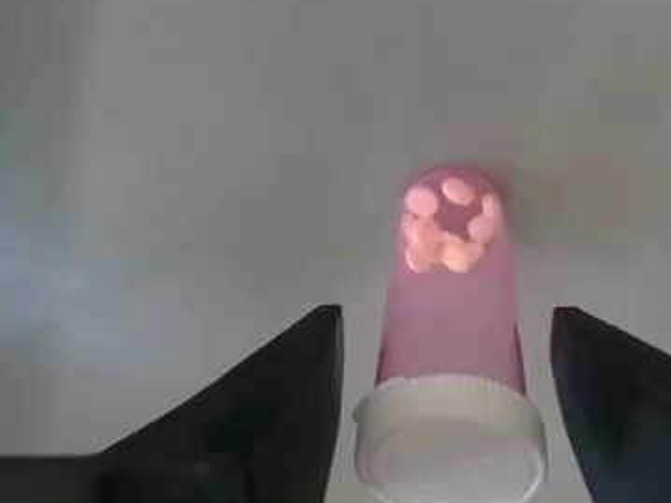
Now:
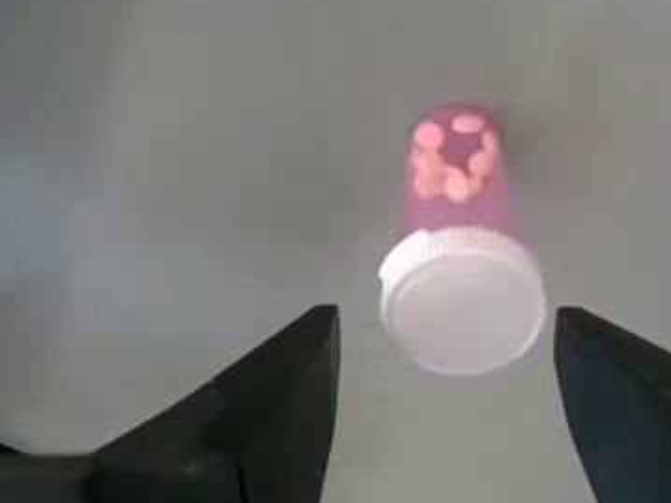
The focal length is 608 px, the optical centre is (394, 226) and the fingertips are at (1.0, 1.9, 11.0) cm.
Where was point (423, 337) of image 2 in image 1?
[405, 488]
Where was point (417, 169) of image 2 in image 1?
[409, 239]
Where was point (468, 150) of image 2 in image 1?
[466, 216]
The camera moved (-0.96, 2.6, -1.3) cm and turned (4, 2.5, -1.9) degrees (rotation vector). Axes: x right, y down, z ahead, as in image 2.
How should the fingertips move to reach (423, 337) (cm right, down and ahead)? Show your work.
Match in image 1: (405, 488)
Lens distortion: small
Without the rotation = (405, 488) rotated by (-4, -2.5, 1.9) degrees = (369, 540)
Disparity in y = 540 - 337 = 203 px
Pixels from centre = 540 - 226 = 314 px
Depth = (focal length * move down - pixels from centre * move ahead) / disparity = (608 * 2.6 - 314 * (-1.3)) / 203 = (1580.8 - (-408.2)) / 203 = 1989 / 203 = 9.8 cm
Right of the camera = (x - centre x) * depth / focal length = (423 - 394) * 9.8 / 608 = 0.5 cm
Down from the camera = (y - centre y) * depth / focal length = (337 - 226) * 9.8 / 608 = 1.8 cm
Offset = (right, down, depth) - fingertips = (0.5, 1.8, 9.8) - (1.0, 1.9, 11.0) = (-0.5, -0.1, -1.2) cm
Between the fingers? yes
